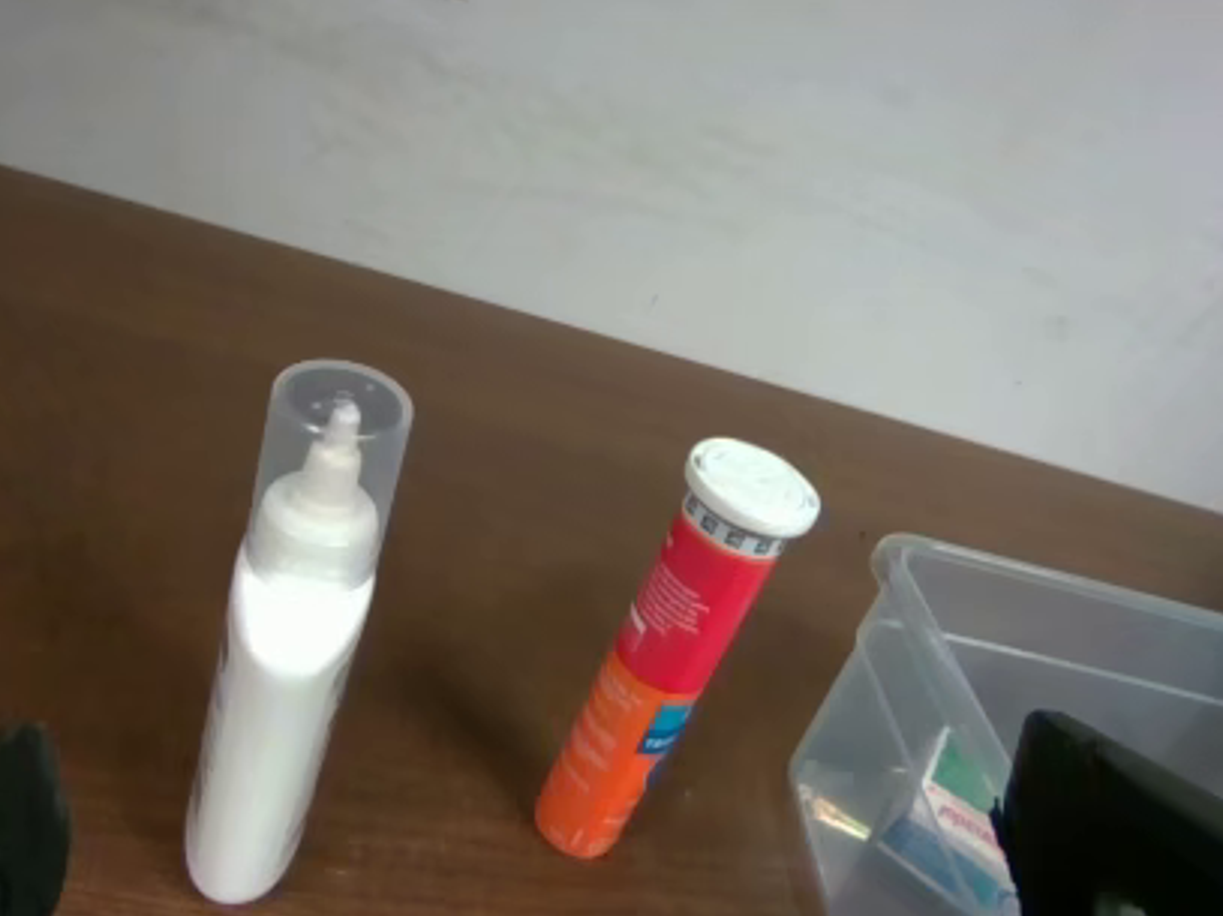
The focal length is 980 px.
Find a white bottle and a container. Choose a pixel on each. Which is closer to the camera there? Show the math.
White bottle: pixel (304, 569), depth ≈ 20.0 cm
Container: pixel (999, 638), depth ≈ 32.7 cm
Depths: 20.0 < 32.7
Answer: white bottle
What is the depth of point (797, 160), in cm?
59.1
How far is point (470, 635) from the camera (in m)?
0.363
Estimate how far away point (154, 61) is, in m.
0.546
